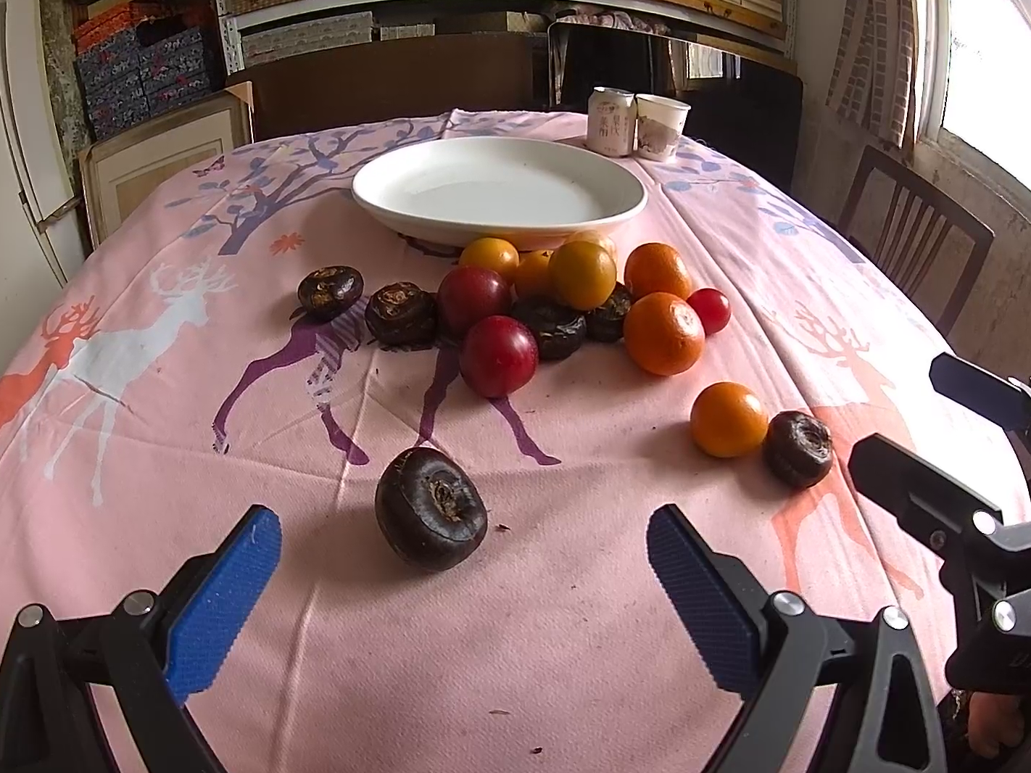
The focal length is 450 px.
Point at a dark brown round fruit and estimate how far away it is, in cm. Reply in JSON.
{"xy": [430, 509], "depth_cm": 14.7}
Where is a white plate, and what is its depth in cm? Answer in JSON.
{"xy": [450, 191], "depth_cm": 39.5}
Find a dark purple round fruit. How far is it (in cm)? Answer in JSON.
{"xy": [329, 289], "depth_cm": 26.0}
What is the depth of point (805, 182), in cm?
114.4
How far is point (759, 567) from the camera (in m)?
0.141
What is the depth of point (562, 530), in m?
0.165
